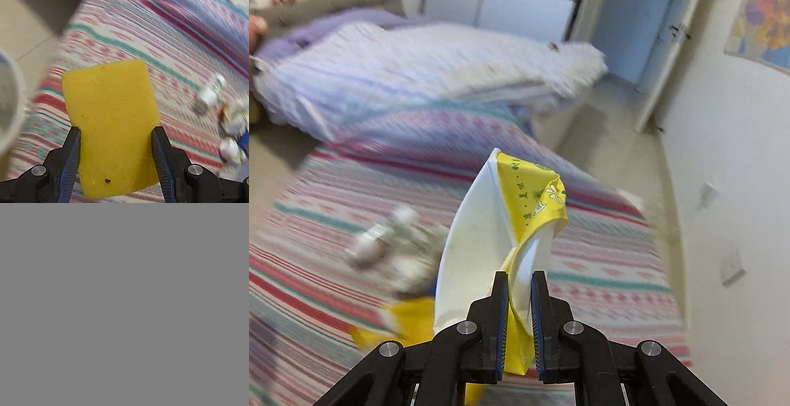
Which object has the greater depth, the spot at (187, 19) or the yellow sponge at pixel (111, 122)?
It would be the spot at (187, 19).
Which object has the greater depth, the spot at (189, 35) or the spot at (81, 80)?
It would be the spot at (189, 35).
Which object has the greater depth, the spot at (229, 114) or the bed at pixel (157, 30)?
It would be the bed at pixel (157, 30).
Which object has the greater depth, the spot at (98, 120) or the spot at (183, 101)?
It would be the spot at (183, 101).
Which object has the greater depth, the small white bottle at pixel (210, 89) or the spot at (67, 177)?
It would be the small white bottle at pixel (210, 89).
